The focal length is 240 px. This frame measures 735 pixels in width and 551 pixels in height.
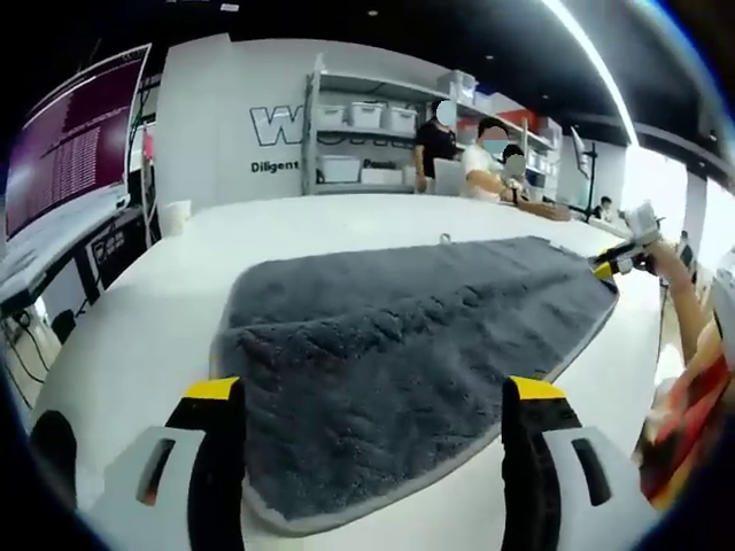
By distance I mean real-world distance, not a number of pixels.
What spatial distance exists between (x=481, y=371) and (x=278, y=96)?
296.3 centimetres

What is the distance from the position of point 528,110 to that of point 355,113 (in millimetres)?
4134

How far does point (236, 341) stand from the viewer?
15.6 cm

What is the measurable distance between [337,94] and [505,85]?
2.902 m

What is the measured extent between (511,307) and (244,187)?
2.733 m

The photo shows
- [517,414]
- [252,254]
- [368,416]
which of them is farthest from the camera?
[252,254]

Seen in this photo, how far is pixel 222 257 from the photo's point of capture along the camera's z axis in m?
0.346

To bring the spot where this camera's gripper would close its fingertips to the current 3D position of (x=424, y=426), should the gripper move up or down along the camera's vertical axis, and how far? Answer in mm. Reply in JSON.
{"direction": "down", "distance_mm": 37}

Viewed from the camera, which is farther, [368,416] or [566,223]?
[566,223]

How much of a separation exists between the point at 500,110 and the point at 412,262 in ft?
15.358

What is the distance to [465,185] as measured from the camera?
1.491m

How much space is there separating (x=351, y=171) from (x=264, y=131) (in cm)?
110.3

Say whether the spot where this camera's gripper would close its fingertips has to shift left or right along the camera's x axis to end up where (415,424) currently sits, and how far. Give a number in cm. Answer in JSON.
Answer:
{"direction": "right", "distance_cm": 2.7}

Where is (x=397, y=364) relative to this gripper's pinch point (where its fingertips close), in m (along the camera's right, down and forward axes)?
(0.021, 0.013, 0.040)

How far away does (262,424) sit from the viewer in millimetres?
111

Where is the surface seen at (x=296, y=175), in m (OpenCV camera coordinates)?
(-0.847, -1.116, 2.475)

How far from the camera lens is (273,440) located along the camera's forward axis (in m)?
0.103

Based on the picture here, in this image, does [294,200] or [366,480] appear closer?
[366,480]

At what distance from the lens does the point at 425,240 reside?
45.4cm

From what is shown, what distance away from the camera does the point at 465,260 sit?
1.181 feet

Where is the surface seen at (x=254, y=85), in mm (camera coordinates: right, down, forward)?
(-1287, -2062, 1811)

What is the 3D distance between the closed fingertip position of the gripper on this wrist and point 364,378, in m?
0.033

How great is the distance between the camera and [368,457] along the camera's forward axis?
0.324ft

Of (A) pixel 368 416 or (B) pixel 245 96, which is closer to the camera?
(A) pixel 368 416

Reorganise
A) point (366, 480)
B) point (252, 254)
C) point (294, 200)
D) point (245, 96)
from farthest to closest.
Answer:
1. point (245, 96)
2. point (294, 200)
3. point (252, 254)
4. point (366, 480)

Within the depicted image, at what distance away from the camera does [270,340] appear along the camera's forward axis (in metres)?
0.159

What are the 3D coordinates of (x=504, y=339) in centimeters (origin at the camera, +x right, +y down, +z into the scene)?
(11.9, 5.8, 19.0)
